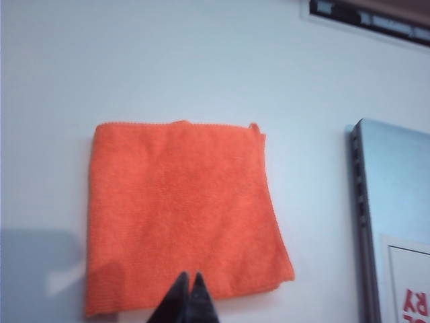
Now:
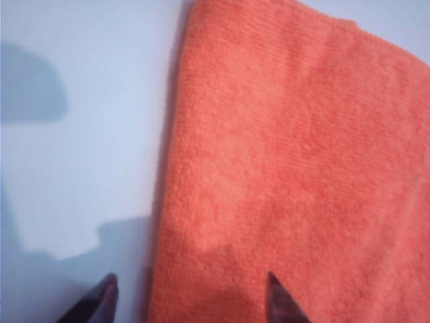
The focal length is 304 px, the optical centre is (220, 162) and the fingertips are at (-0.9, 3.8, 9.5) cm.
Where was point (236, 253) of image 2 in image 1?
[128, 251]
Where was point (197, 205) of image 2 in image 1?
[102, 232]
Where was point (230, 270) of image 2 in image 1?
[126, 260]
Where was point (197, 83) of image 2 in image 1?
[96, 175]
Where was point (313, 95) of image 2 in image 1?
[163, 163]
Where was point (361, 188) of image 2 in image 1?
[198, 200]
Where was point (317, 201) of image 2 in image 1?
[173, 214]
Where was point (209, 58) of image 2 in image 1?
[101, 162]
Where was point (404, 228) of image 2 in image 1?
[235, 216]
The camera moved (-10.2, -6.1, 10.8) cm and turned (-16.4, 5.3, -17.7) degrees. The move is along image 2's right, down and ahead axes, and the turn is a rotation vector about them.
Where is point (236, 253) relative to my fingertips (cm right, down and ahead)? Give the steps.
In image 1: (128, 251)
Lens distortion: small
Corrected for the turn = (128, 251) rotated by (16.4, -5.3, 17.7) degrees = (90, 128)
Disparity in x = 90 - 236 = -146 px
Pixels from centre = 90 - 220 = -130 px
Depth = (focal length · move right - pixels from centre · move ahead) / disparity = (304 · (-10.2) - (-130) · 10.8) / (-146) = (-3100.8 - (-1404)) / (-146) = -1696.8 / (-146) = 11.6 cm
Right of the camera = (x - centre x) · depth / focal length = (236 - 220) · 11.6 / 304 = 0.6 cm
Down from the camera = (y - centre y) · depth / focal length = (253 - 162) · 11.6 / 304 = 3.5 cm
From the fingertips = (right, down, depth) - fingertips = (0.6, 3.5, 11.6) - (-0.9, 3.8, 9.5) = (1.5, -0.3, 2.1) cm
Would closing now pinch that exact spot? no
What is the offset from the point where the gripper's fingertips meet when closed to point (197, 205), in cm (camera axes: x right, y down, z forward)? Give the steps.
In image 1: (102, 232)
Lens distortion: small
Corrected for the turn = (102, 232) rotated by (16.4, -5.3, 17.7) degrees = (67, 101)
Disparity in x = 67 - 197 = -130 px
Pixels from centre = 67 - 220 = -153 px
Depth = (focal length · move right - pixels from centre · move ahead) / disparity = (304 · (-10.2) - (-153) · 10.8) / (-130) = (-3100.8 - (-1652.4)) / (-130) = -1448.4 / (-130) = 11.1 cm
Right of the camera = (x - centre x) · depth / focal length = (197 - 220) · 11.1 / 304 = -0.8 cm
Down from the camera = (y - centre y) · depth / focal length = (205 - 162) · 11.1 / 304 = 1.6 cm
From the fingertips = (right, down, depth) - fingertips = (-0.8, 1.6, 11.1) - (-0.9, 3.8, 9.5) = (0.1, -2.2, 1.6) cm
Would closing now pinch that exact spot? no
